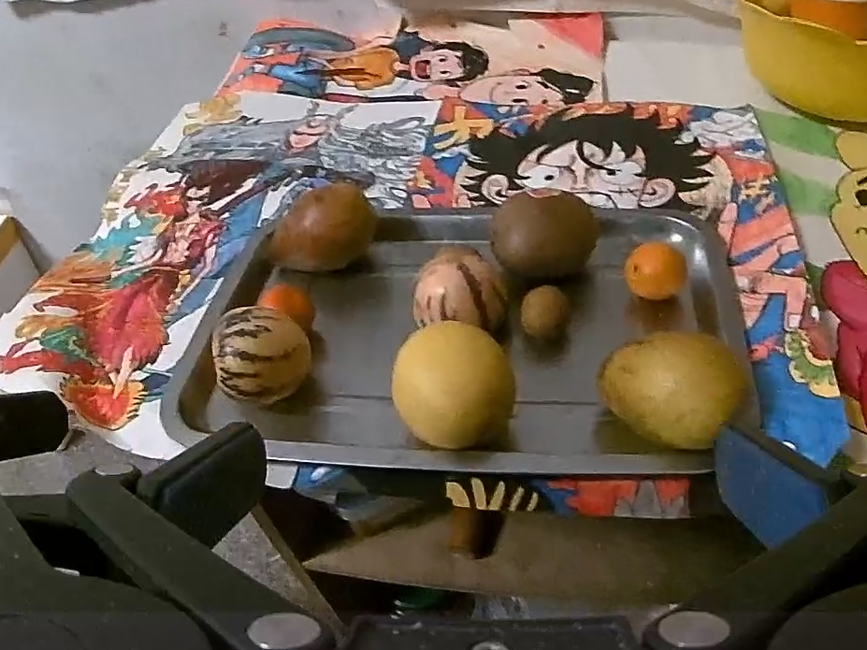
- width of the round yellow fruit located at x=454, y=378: 0.056 m
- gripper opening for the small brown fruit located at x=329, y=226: 0.064 m
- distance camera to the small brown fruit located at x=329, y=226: 0.412 m
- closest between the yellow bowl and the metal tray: The metal tray
